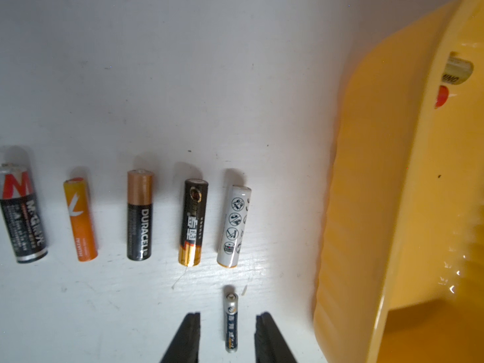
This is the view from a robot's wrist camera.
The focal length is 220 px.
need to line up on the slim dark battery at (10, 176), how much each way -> 10.6 centimetres left, 4.7 centimetres up
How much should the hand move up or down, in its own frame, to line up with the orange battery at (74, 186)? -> 4.0 centimetres up
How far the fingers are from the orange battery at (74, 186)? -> Roughly 10.1 centimetres
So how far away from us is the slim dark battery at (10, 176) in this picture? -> Roughly 10.7 centimetres
